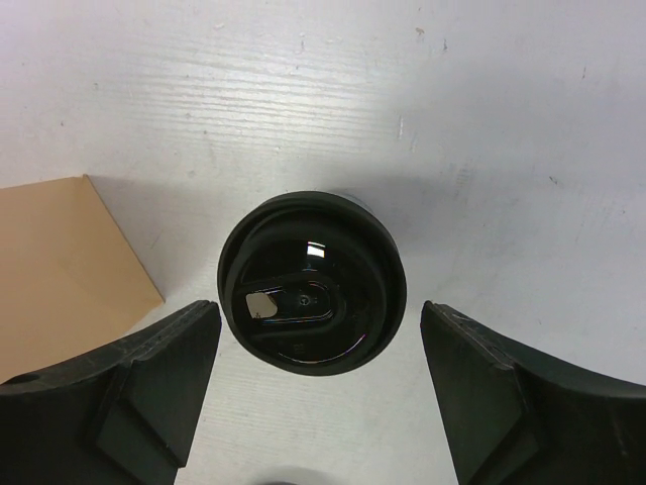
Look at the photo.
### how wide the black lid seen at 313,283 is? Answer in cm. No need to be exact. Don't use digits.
Eight centimetres.

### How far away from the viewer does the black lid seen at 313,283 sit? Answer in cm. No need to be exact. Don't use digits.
Sixteen centimetres.

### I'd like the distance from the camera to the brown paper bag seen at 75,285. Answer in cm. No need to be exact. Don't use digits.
Twenty-four centimetres.

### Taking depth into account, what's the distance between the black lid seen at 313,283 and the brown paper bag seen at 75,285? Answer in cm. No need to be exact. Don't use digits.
Seventeen centimetres.

